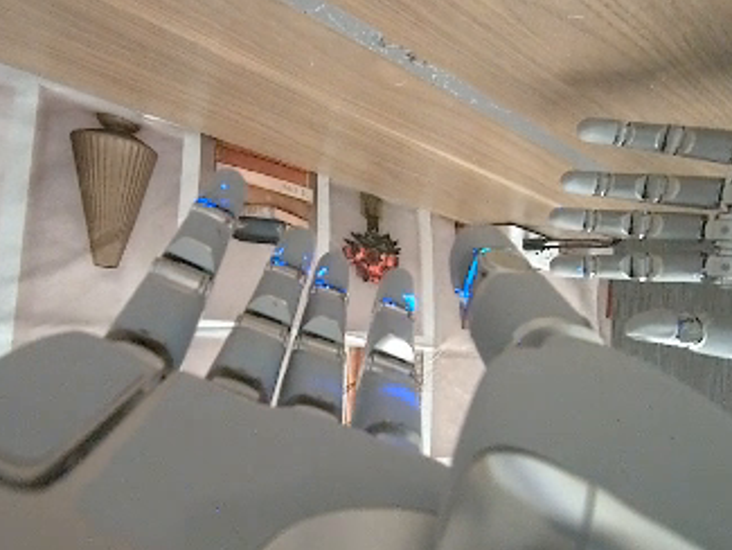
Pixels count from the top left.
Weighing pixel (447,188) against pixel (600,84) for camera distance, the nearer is pixel (600,84).
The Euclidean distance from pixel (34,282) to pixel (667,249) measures 485 millimetres.
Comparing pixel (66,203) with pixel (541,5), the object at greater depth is pixel (66,203).
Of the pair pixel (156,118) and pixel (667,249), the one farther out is pixel (156,118).
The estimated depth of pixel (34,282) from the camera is 402 millimetres.
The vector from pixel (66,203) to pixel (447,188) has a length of 418 millimetres.
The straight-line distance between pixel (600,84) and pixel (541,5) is 102 millimetres.
